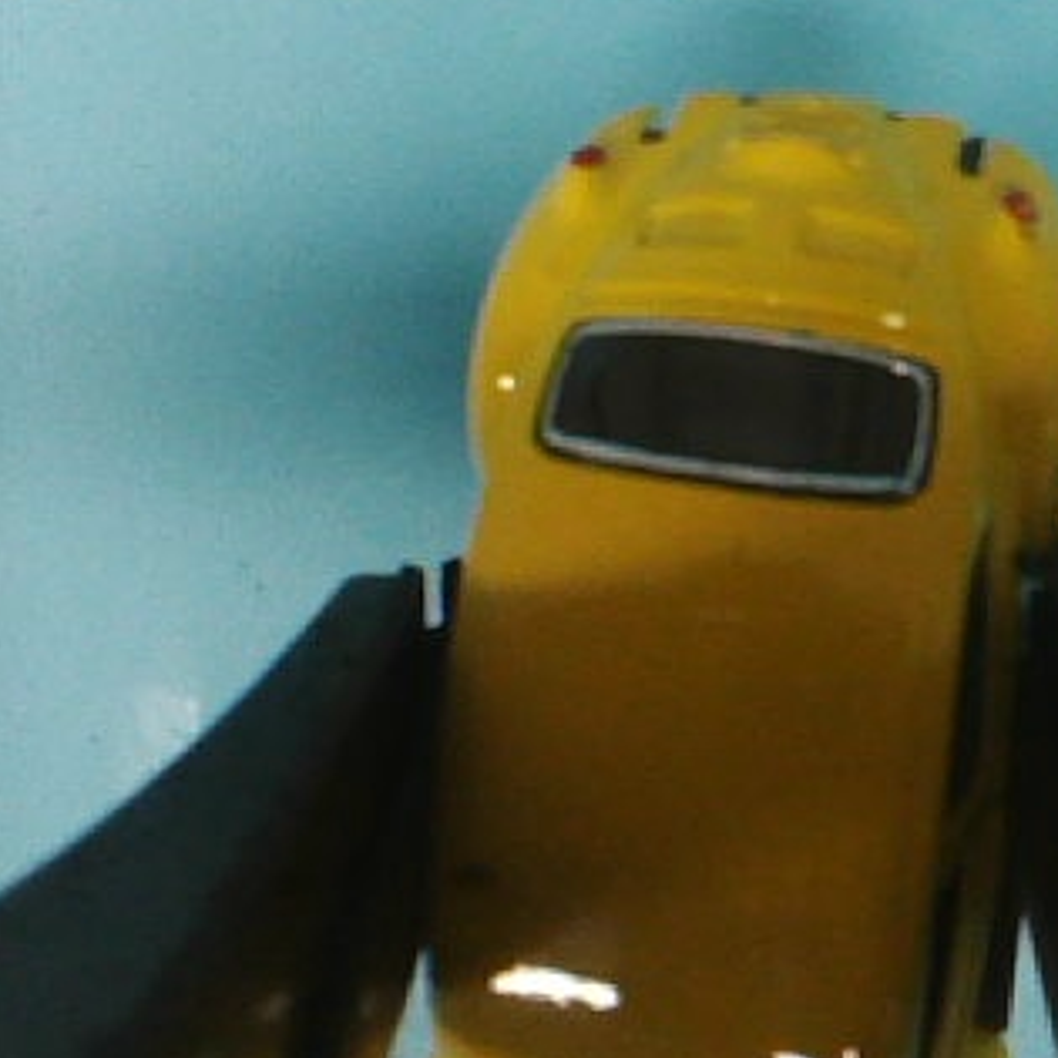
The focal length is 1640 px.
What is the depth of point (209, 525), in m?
0.195
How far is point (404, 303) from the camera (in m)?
0.192
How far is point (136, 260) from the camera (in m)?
0.194
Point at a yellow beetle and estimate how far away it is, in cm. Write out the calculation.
Location: (780, 347)
Opposite edges: (466, 577), (1016, 646)
Size in pixels = √((1016 − 466)² + (646 − 577)²) = 554 px
Actual size ≈ 3.8 cm
Depth = focal length × actual size ÷ size in pixels = 1640 × 3.8 ÷ 554 = 11.2 cm
